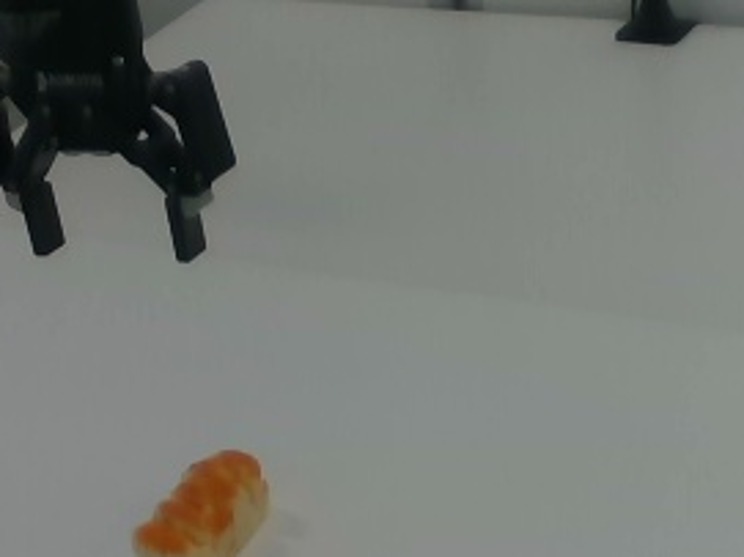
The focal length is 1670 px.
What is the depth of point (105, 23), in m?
0.83
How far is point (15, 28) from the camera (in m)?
0.82
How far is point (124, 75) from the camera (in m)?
0.84
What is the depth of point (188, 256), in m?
0.88
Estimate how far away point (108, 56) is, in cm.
83.9
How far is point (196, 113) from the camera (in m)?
0.84
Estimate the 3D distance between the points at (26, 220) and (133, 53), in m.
0.12
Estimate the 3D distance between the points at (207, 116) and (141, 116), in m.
0.04
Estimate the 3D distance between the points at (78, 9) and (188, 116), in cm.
7.4
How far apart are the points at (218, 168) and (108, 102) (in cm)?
6.5
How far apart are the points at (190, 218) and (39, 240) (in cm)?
9.8
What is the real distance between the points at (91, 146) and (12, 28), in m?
0.08
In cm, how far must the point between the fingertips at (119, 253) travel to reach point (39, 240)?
4.5
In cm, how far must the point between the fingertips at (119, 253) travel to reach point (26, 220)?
5.4
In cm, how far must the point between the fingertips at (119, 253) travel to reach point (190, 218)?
6.0
